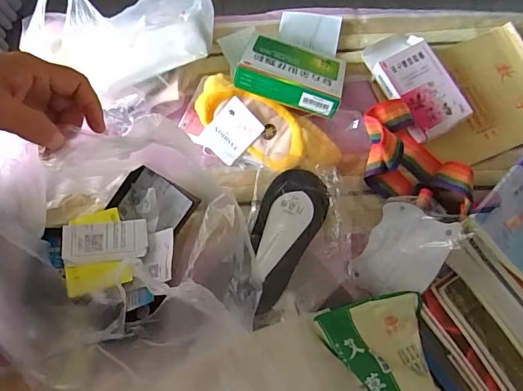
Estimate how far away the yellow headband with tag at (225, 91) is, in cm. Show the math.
Edges: (202, 90), (303, 156)
Physical span ≈ 17.6 cm
Span in pixels = √((303 − 202)² + (156 − 90)²) = 121 px
Focal length ≈ 420 px
Distance = focal length × physical span ÷ span in pixels = 420 × 17.6 ÷ 121 = 61.1 cm
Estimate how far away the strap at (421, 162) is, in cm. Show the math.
Edges: (363, 114), (465, 217)
Physical span ≈ 20.4 cm
Span in pixels = √((465 − 363)² + (217 − 114)²) = 145 px
Distance = focal length × physical span ÷ span in pixels = 420 × 20.4 ÷ 145 = 59.1 cm
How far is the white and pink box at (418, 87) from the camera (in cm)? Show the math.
Edges: (386, 37), (447, 131)
Physical span ≈ 17.2 cm
Span in pixels = √((447 − 386)² + (131 − 37)²) = 112 px
Distance = focal length × physical span ÷ span in pixels = 420 × 17.2 ÷ 112 = 64.5 cm
